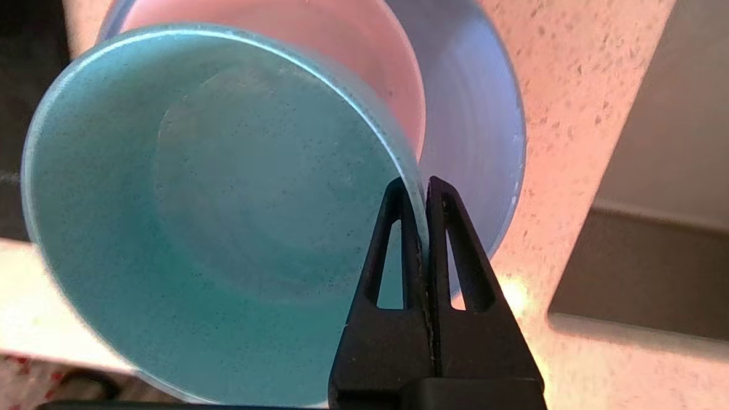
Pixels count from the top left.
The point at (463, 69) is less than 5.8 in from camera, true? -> no
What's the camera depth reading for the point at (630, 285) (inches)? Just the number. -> 12.6
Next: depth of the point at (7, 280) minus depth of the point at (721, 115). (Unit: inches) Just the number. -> -5.4
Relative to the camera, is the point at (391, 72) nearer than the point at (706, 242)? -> yes
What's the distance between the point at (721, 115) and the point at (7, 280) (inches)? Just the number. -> 25.3
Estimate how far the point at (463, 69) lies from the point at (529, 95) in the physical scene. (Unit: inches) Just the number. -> 1.7
